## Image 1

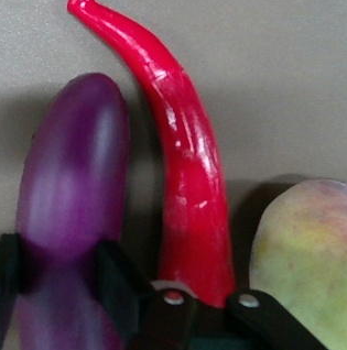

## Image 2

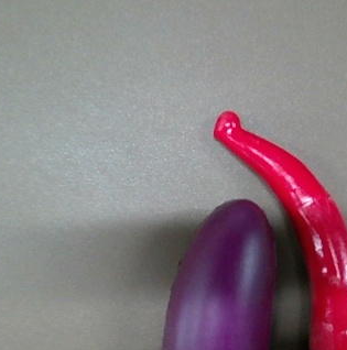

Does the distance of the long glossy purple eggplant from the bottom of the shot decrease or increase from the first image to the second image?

Decrease.

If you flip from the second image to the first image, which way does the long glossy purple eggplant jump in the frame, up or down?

Up.

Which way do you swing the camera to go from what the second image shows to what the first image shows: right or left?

Right.

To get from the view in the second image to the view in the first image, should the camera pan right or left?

Right.

